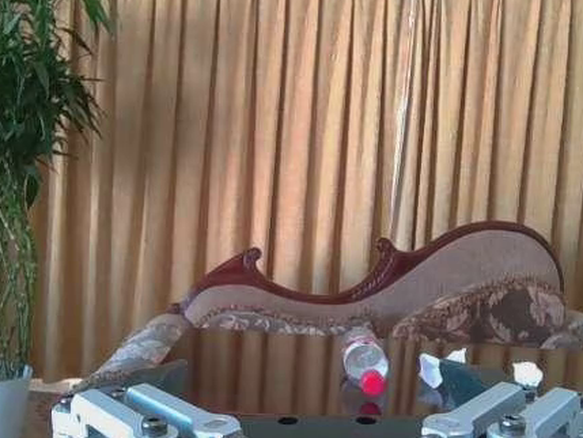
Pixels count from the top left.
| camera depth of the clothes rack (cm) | no clothes rack in this image |
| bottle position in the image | (x=363, y=359) |
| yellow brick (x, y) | not in view |
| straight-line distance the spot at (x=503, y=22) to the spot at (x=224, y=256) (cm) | 194 |
